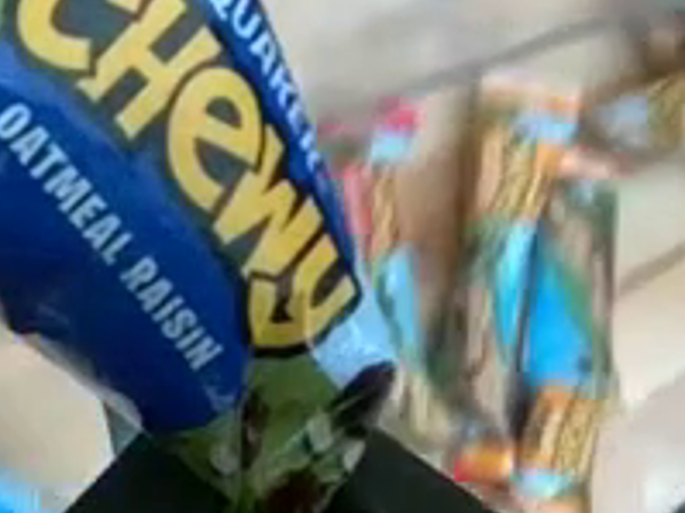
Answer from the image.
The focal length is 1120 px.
- Give me the depth of the surface at [163, 74].
- 80 mm
- Would you say the surface at [294, 500] or the surface at [407, 197] is farther from the camera?
- The surface at [407, 197]
- What's the difference between how far the surface at [628, 49] is and how far the surface at [115, 211] is from the camera?
- 380 mm
